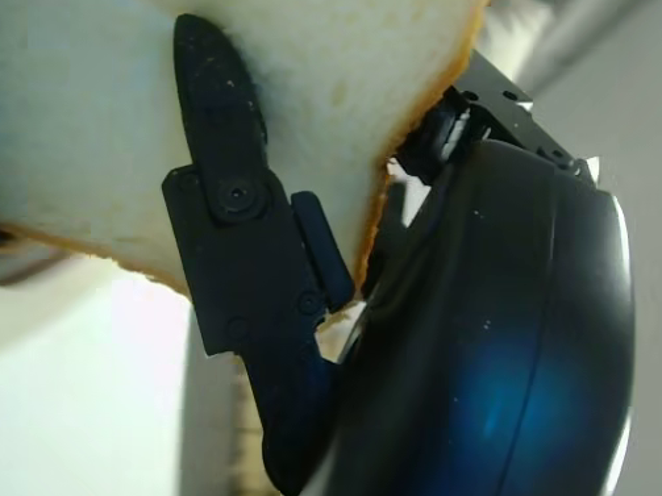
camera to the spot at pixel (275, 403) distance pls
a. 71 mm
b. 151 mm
a.

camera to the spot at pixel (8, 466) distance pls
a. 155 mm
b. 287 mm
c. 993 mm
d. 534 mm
b.

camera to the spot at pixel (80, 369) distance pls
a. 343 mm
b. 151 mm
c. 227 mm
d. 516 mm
a.

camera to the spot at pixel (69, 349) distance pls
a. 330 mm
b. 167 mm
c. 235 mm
a.

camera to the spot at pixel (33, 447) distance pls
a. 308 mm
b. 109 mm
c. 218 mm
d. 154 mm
a.

